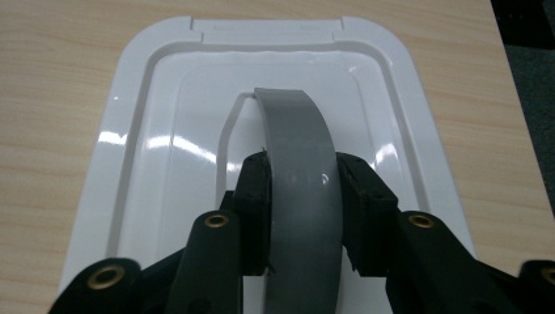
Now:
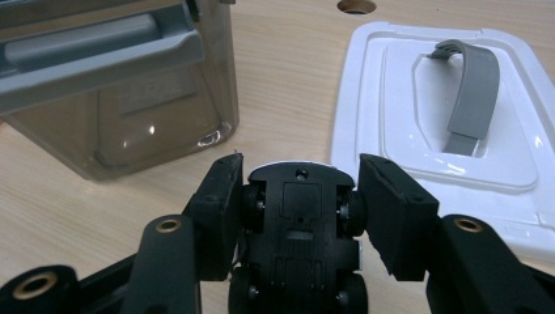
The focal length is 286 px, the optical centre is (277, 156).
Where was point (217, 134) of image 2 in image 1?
out of view
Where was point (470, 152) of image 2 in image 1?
out of view
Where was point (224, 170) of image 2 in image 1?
on the gripper
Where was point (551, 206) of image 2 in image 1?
out of view
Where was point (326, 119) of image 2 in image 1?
hidden
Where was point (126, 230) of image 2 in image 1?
out of view
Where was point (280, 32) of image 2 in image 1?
out of view
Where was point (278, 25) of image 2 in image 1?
out of view
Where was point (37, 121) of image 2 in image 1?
out of view
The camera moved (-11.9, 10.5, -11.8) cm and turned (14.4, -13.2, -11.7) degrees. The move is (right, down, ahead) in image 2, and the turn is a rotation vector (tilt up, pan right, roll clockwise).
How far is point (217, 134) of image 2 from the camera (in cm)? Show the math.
In image 1: out of view, so can't triangulate
Depth ~ 21.9 cm
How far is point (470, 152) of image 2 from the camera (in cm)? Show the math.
In image 1: out of view, so can't triangulate
Depth ~ 19.2 cm
